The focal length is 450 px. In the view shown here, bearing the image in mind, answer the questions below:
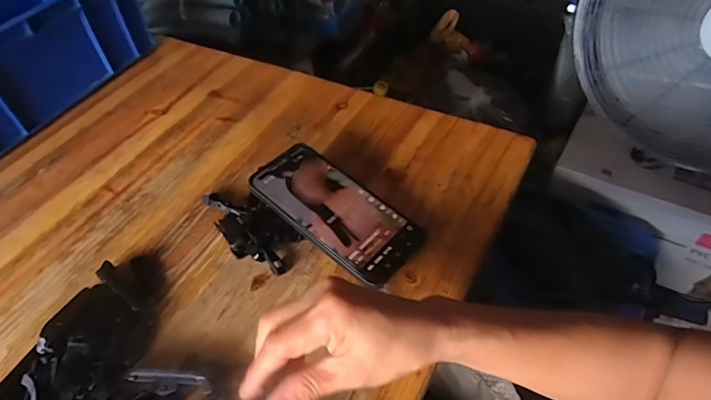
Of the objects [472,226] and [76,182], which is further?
[76,182]

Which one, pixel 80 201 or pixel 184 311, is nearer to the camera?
pixel 184 311

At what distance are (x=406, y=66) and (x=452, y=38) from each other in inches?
9.21

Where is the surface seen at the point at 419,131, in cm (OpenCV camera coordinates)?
(7.4, -8.0, 52.7)

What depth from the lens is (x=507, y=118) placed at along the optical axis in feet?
2.96

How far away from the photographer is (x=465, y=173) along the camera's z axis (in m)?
0.47

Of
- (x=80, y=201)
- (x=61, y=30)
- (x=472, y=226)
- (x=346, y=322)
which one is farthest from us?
(x=61, y=30)

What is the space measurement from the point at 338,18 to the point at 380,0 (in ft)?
0.80

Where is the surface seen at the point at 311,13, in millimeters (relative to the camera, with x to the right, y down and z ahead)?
(-119, -499, 1214)

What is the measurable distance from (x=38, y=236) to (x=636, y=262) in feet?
2.54

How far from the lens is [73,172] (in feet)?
1.68

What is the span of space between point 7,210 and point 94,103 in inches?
7.90

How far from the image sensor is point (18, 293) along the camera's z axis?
1.316 feet

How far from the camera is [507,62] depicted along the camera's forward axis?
1253mm

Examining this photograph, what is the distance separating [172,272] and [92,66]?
0.39m

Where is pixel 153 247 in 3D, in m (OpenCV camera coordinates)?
(-0.199, 0.047, 0.431)

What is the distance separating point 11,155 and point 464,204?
54.6 centimetres

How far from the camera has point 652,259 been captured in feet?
2.23

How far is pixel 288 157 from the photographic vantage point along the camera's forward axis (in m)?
0.45

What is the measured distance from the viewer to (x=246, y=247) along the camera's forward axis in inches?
16.18

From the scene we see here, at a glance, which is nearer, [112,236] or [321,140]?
[112,236]

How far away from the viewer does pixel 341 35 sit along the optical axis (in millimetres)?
1297

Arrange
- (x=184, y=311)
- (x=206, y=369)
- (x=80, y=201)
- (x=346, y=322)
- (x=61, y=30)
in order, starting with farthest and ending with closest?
(x=61, y=30)
(x=80, y=201)
(x=184, y=311)
(x=206, y=369)
(x=346, y=322)
